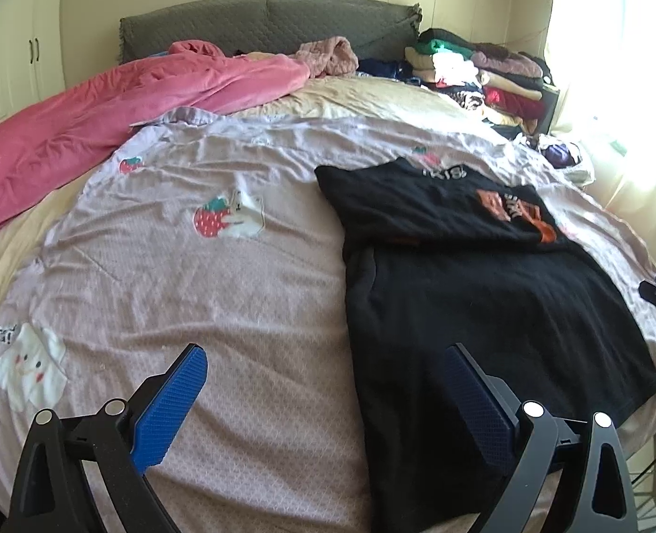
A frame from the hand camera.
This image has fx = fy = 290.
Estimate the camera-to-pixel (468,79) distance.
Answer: Around 134.1 cm
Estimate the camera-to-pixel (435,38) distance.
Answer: Around 129.9 cm
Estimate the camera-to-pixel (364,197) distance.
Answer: Around 33.2 cm
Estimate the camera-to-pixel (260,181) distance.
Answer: Around 38.1 cm
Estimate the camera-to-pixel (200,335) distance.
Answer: Around 20.3 cm
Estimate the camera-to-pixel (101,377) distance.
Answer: Around 16.5 cm
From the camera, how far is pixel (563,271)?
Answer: Around 29.6 cm
